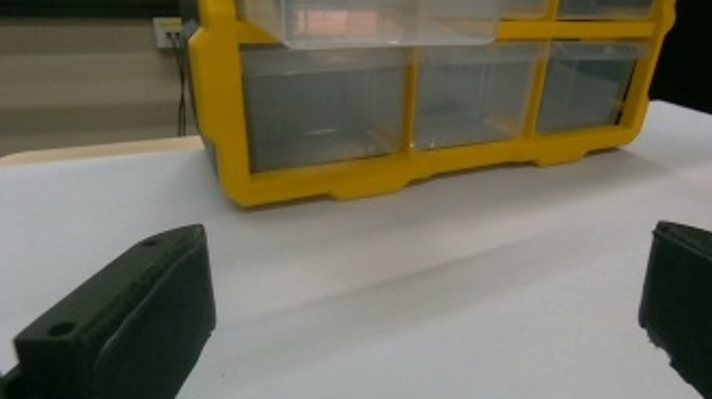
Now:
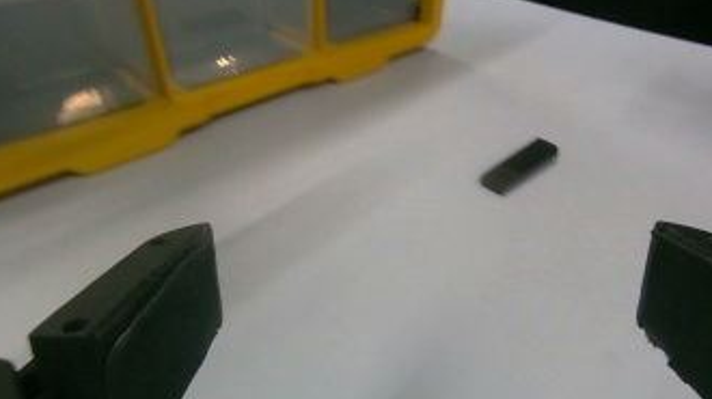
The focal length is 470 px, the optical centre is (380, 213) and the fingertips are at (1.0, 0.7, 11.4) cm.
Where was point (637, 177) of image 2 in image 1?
out of view
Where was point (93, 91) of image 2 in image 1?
[350, 143]
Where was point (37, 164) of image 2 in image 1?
[310, 185]
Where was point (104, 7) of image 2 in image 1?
[382, 82]
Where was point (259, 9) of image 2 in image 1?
[480, 101]
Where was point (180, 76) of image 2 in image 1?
[417, 140]
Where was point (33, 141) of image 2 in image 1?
[313, 168]
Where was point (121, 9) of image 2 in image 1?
[392, 85]
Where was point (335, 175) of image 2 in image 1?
[533, 236]
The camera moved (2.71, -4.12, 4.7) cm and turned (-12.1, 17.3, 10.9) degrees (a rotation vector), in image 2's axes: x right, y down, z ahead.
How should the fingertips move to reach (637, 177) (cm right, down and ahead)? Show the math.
Same point in image 1: out of view, so can't triangulate
Estimated depth ~ 29.5 cm
Right of the camera ~ 16.3 cm
Down from the camera ~ -2.3 cm
Offset = (right, down, depth) - fingertips = (16.3, -2.3, 29.5) - (1.0, 0.7, 11.4) = (15.3, -3.0, 18.1) cm
Between the fingers? no
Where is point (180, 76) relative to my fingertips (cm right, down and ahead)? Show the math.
Same point in image 1: (417, 140)
Lens distortion: small
With the camera's turn undone = (417, 140) rotated by (12.1, -17.3, -10.9) degrees = (245, 37)
Parallax in x = 245 - 180 = 65 px
Pixels from centre = 245 - 380 = -135 px
Depth = (focal length * move right - pixels from centre * move ahead) / parallax = (470 * 2.71 - (-135) * 4.7) / 65 = (1273.7 - (-634.5)) / 65 = 1908.2 / 65 = 29.4 cm
Right of the camera = (x - centre x) * depth / focal length = (180 - 380) * 29.4 / 470 = -12.5 cm
Down from the camera = (y - centre y) * depth / focal length = (76 - 213) * 29.4 / 470 = -8.6 cm
Offset = (right, down, depth) - fingertips = (-12.5, -8.6, 29.4) - (1.0, 0.7, 11.4) = (-13.5, -9.3, 18.0) cm
Between the fingers? no
